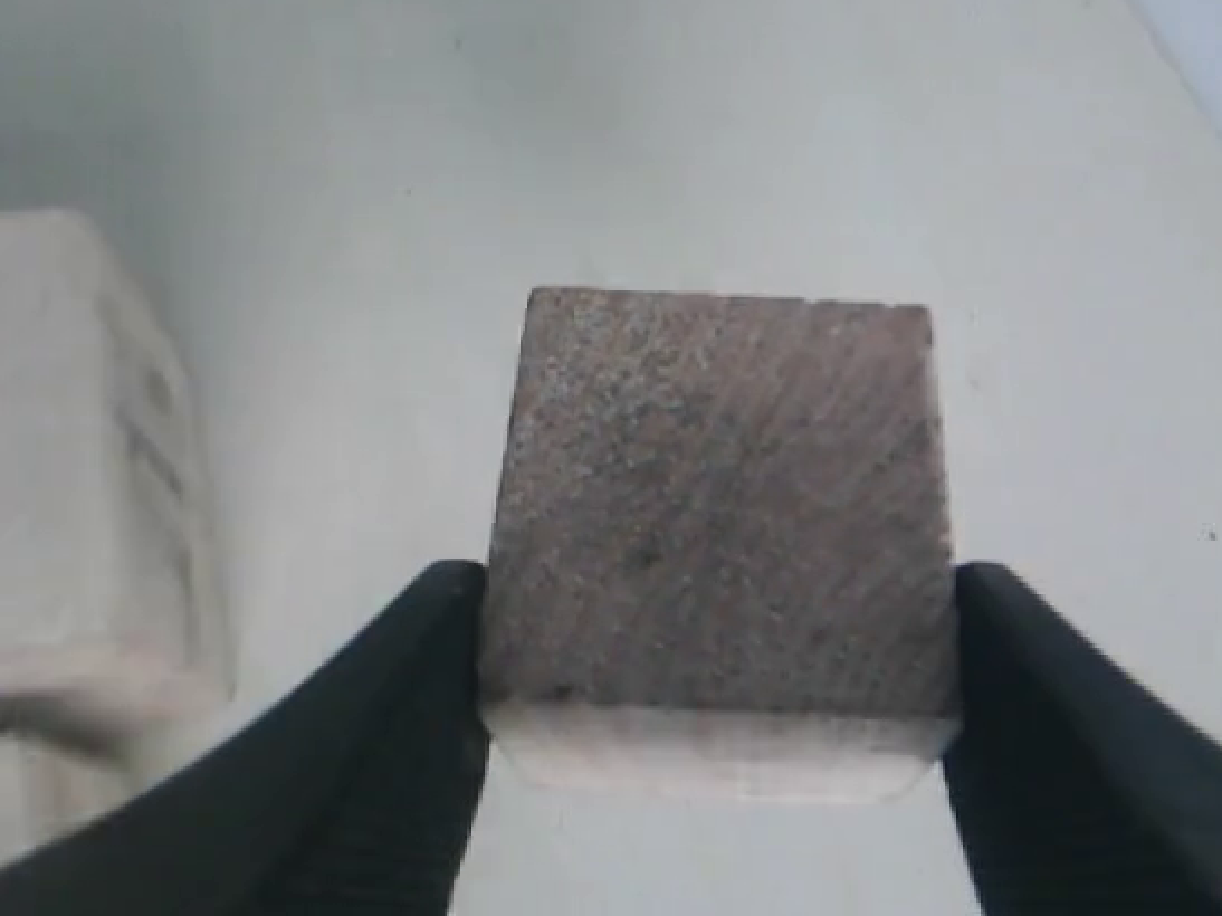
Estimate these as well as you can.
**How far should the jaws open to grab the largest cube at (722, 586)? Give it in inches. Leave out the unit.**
1.8

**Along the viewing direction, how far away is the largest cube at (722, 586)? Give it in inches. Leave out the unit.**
4.2

